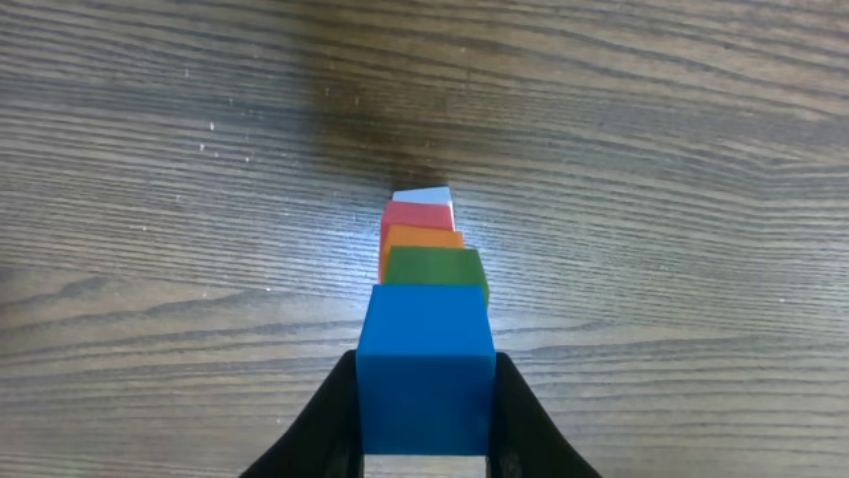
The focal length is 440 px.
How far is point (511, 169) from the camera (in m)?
0.198
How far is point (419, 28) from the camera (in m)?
0.179
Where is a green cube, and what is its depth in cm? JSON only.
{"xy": [441, 270], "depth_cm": 11.3}
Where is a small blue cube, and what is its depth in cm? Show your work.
Position in the image: (426, 351)
Edges: (357, 370), (494, 370)
Apparent span = 494 - 357 = 137 px
Physical span ≈ 2.6 cm
Depth = focal length · physical span / apparent span = 440 · 2.6 / 137 = 8.4 cm
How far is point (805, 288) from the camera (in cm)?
21.8
